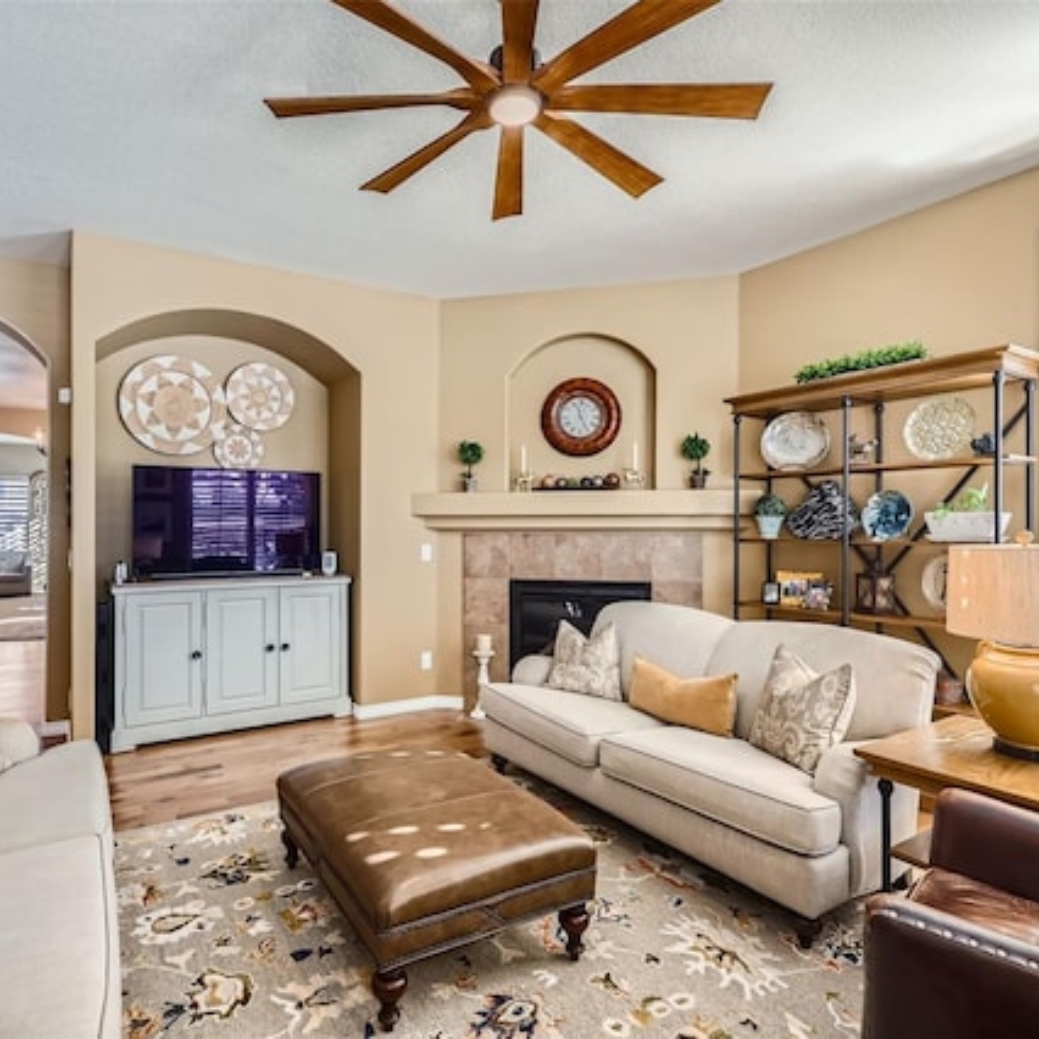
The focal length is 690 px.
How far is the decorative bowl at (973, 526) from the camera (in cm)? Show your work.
Opposite edges: (924, 521), (1011, 521)
Real size ≈ 39.0 cm
Size in the image = 1011 - 924 = 87 px
Depth = focal length * real size / size in the image = 690 * 39.0 / 87 = 309.3 cm
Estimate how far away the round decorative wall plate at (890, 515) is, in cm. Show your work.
Opposite edges: (860, 516), (913, 515)
Real size ≈ 27.4 cm
Size in the image = sqrt((913 - 860)^2 + (516 - 515)^2) = 53 px
Depth = focal length * real size / size in the image = 690 * 27.4 / 53 = 356.7 cm
